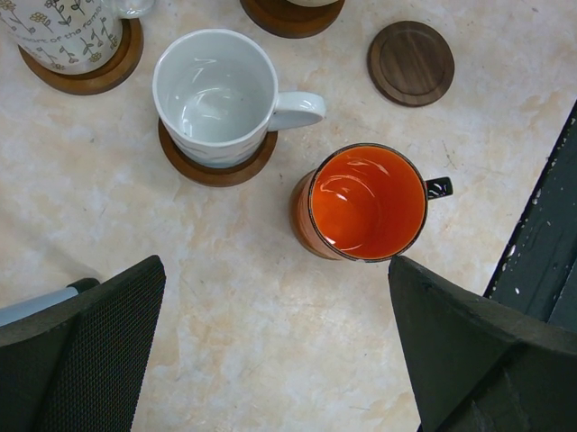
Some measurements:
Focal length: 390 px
Is the orange mug at (361, 198) leftwards compared to the claw?
=> no
Forward gap along the gripper's axis between gripper tips and the orange mug at (361, 198) (millimeters)?
=> 167 mm more.
How much does the wrist need to advance for the fingertips to be even with the white mug at (220, 103) (millimeters)?
=> Roughly 229 mm ahead of the tips.
Is the white mug at (220, 103) positioned to the left or right of the gripper in this frame?
=> That's left.
